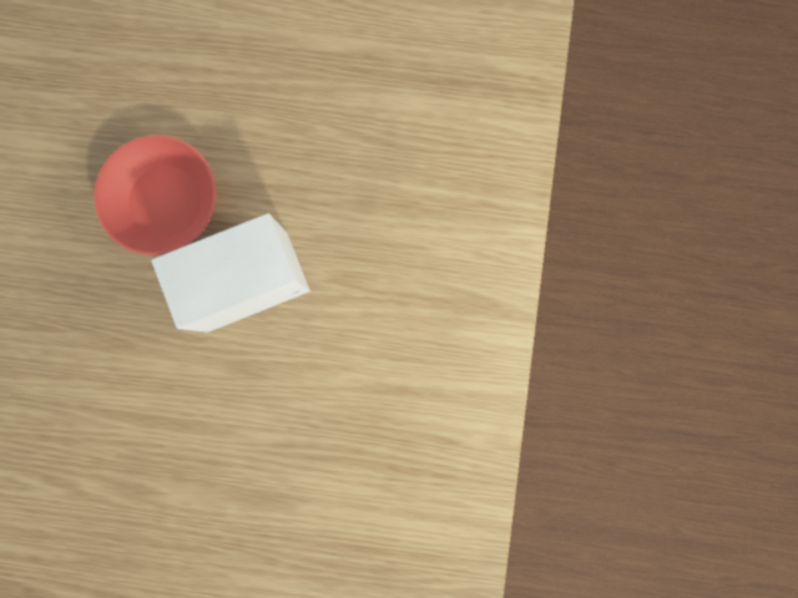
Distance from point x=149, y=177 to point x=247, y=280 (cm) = 19.9 centimetres
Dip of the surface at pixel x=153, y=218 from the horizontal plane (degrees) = 0°
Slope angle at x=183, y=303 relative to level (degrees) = 0°
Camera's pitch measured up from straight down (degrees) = 5°
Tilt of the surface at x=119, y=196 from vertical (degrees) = 43°
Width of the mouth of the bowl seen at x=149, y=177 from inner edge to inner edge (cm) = 11.9 centimetres
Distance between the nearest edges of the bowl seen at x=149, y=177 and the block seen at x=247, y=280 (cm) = 1.6 centimetres
